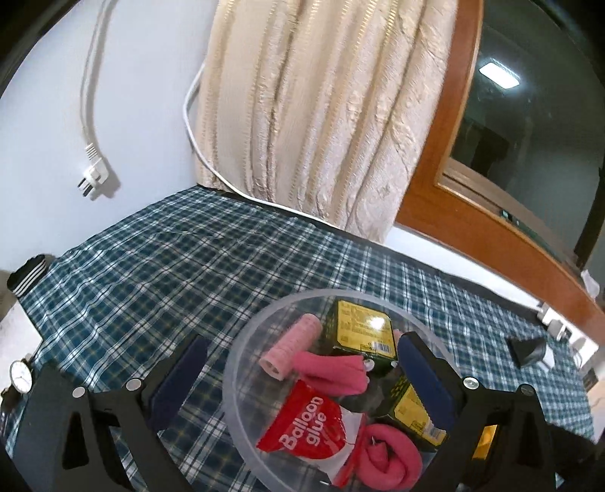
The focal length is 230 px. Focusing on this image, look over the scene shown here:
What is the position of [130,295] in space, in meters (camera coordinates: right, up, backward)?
(-0.189, -0.032, -0.200)

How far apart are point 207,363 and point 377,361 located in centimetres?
14.9

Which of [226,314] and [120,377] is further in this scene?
[226,314]

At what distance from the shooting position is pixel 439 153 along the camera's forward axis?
0.330 metres

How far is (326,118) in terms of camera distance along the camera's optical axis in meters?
0.317

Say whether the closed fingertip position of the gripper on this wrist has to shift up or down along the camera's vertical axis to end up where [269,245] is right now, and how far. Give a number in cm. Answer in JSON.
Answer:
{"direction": "up", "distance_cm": 6.5}

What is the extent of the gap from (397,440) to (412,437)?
0.60 inches

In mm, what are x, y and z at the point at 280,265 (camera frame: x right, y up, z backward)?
(-33, 1, -317)

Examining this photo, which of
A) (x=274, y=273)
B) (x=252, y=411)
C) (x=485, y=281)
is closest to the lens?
(x=252, y=411)

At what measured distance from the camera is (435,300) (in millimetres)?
341

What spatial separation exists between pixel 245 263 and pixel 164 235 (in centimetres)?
13.5

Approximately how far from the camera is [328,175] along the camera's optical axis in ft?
1.268

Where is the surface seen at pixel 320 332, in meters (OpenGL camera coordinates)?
(0.016, -0.064, -0.218)

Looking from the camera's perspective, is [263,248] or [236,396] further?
[263,248]

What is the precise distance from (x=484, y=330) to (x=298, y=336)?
338 millimetres

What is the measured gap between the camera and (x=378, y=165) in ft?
1.168

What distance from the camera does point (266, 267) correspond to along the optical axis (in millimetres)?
307

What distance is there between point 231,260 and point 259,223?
11.4 cm

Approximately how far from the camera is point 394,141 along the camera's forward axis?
0.318 metres

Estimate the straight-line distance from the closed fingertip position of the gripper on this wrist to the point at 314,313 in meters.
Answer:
0.107

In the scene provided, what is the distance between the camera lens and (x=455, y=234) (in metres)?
0.396

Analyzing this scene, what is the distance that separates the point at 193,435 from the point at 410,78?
0.501 meters

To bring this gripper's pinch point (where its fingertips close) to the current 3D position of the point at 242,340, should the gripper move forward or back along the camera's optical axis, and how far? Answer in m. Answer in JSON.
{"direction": "forward", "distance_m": 0.043}

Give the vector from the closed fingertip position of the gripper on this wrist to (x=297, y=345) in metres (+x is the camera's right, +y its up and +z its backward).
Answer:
(-0.005, -0.034, -0.064)

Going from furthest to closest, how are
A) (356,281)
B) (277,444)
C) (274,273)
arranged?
(356,281)
(274,273)
(277,444)

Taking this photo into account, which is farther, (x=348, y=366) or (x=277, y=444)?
(x=348, y=366)

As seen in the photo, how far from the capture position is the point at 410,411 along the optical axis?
140 millimetres
